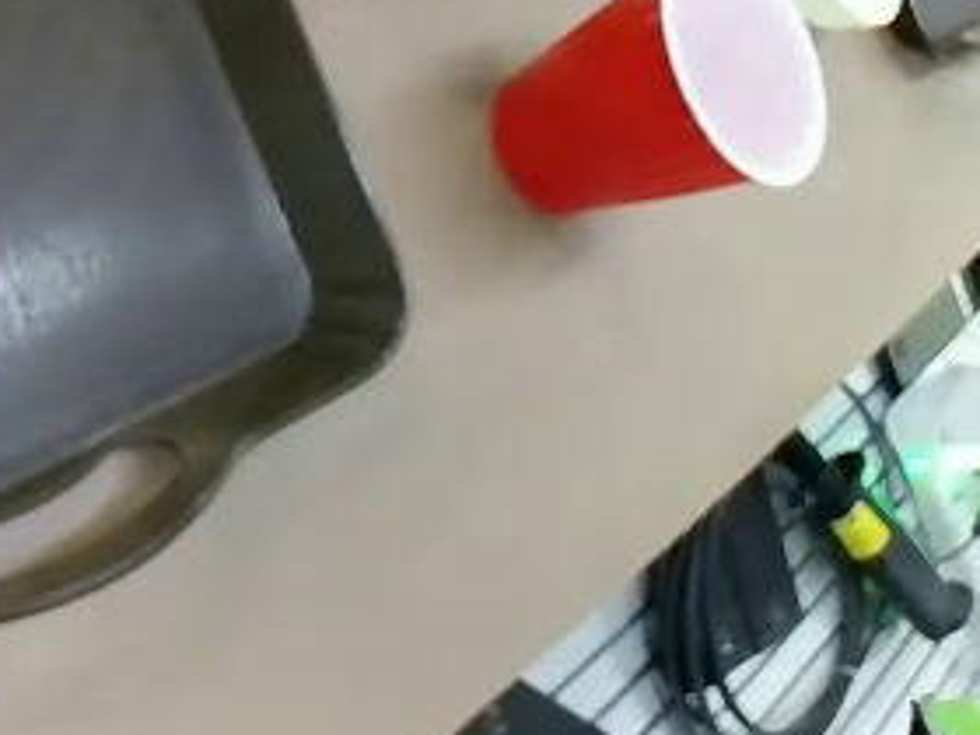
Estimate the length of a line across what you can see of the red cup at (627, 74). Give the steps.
Actual span ≈ 12.4 cm
Edge pixels: (502, 89), (812, 52)
Span in pixels = √((812 - 502)² + (89 - 52)²) = 312 px
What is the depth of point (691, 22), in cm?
48.5
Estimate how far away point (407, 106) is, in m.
0.48
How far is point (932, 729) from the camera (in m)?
0.12
